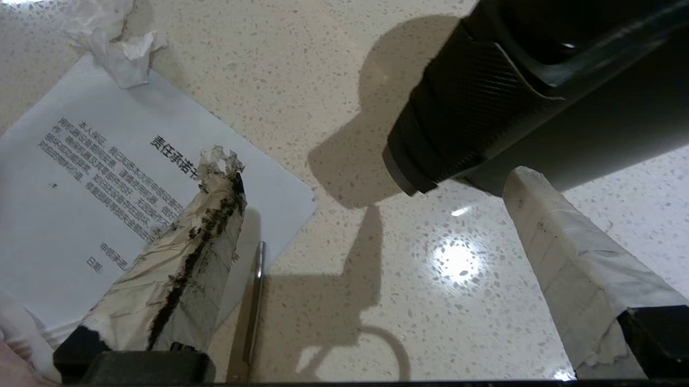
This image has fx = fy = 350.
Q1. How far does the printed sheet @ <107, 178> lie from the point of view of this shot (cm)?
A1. 26.7 centimeters

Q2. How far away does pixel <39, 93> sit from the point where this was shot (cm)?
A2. 27.6 centimeters

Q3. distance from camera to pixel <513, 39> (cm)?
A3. 8.8 centimeters

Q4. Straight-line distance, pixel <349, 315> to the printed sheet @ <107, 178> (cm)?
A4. 21.2 centimeters

